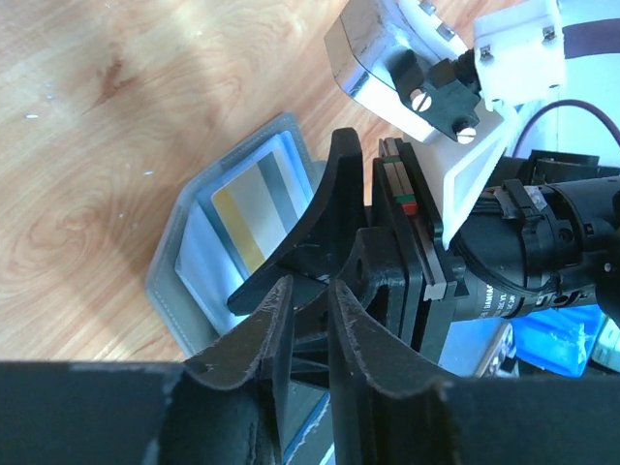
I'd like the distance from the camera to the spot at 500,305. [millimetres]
I'd estimate 171 mm.

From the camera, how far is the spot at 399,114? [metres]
It's roughly 0.124 m from the lens.

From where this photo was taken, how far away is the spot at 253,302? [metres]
The depth is 0.226 m.

